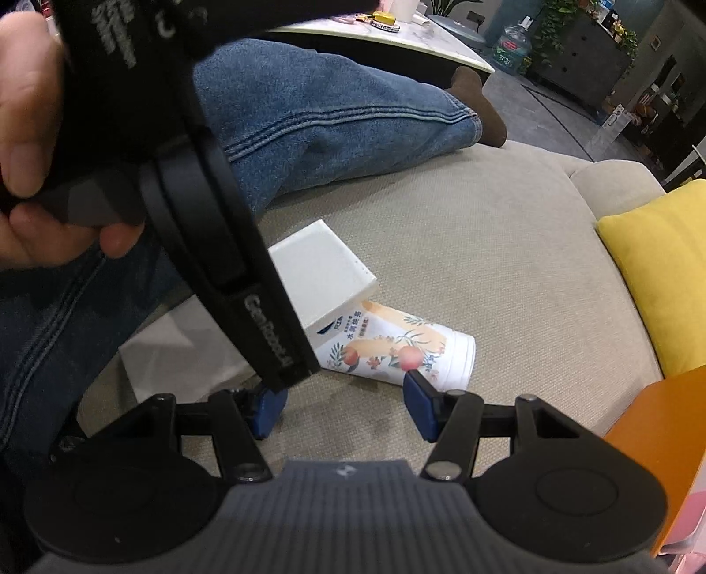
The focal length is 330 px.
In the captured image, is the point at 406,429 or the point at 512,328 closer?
the point at 406,429

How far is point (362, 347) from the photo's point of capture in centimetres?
17.5

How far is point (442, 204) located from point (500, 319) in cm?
11.9

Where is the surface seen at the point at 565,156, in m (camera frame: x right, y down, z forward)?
(0.421, -0.286, 0.509)

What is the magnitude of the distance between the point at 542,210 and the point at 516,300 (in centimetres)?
16.6

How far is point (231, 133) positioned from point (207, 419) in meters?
0.169

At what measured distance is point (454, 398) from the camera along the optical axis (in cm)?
9.8

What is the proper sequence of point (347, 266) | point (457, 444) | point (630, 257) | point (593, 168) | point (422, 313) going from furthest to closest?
point (593, 168), point (630, 257), point (422, 313), point (347, 266), point (457, 444)

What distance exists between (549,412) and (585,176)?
58.1cm

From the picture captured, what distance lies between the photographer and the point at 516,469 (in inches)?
2.16

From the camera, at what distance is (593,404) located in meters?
0.223

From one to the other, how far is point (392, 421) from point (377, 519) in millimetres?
149

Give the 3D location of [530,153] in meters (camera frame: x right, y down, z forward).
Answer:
(0.277, -0.231, 0.425)

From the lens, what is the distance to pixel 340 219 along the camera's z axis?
0.249 m

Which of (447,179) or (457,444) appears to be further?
(447,179)

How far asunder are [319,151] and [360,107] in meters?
0.053

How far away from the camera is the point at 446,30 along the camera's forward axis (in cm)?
80.9

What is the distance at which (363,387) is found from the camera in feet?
0.628

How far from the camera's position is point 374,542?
0.038m

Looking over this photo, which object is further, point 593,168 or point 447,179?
point 593,168

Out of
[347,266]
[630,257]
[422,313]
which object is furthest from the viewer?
[630,257]

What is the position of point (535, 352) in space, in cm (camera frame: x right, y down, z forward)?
(14.6, 4.2, 23.3)

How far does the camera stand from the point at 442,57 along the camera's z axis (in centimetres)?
59.2
